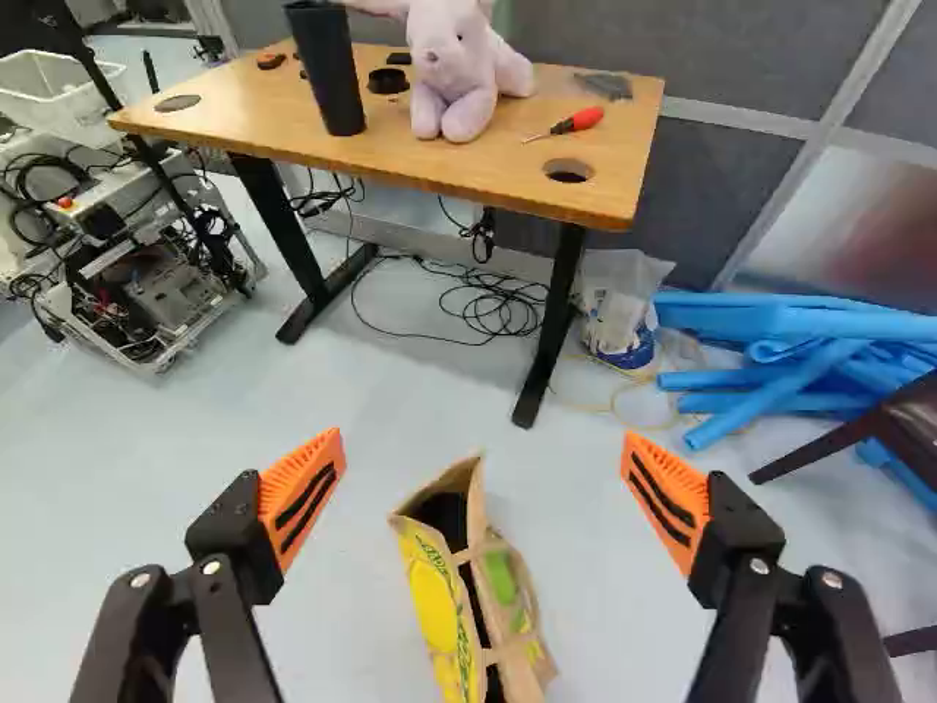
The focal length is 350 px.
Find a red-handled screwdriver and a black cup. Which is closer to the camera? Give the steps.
Red-handled screwdriver: at (574, 120), depth ≈ 61.9 cm
Black cup: at (325, 71), depth ≈ 47.8 cm
Comparison: 47.8 < 61.9
Closer: black cup
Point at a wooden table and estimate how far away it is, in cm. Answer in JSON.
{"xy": [251, 120], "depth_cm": 60.2}
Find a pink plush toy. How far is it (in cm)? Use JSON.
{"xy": [450, 66], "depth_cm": 52.4}
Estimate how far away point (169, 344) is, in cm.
107.7
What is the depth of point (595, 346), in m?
1.098
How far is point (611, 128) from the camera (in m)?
0.636
